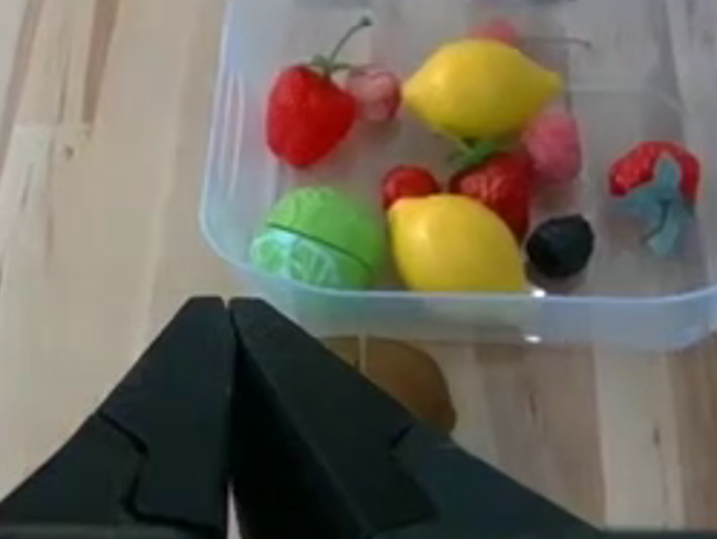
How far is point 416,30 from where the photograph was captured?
0.446m

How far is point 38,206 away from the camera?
0.421 metres

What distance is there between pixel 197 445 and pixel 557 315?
1.012ft

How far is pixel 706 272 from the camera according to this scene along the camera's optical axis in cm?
39.7

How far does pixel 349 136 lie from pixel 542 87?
0.278ft

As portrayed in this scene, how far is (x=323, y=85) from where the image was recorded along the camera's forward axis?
0.425 m

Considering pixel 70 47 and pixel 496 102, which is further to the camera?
pixel 70 47

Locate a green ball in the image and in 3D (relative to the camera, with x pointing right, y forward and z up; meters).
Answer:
(323,234), at (-0.015, 0.384, 0.014)

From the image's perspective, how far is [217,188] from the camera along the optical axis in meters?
0.412

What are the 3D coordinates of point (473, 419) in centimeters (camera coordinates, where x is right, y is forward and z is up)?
(4.1, 37.9, -5.6)

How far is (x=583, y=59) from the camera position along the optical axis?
1.435 ft

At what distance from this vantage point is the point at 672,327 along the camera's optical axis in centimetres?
37.0

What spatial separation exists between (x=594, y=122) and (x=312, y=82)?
12.2 centimetres

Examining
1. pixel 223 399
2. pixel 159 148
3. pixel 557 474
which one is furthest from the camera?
pixel 159 148

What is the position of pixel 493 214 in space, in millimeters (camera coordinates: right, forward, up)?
(52, 395, 23)

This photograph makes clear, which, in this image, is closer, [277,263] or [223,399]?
[223,399]

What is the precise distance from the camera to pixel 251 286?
0.401 m

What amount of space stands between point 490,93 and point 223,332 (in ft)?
1.068
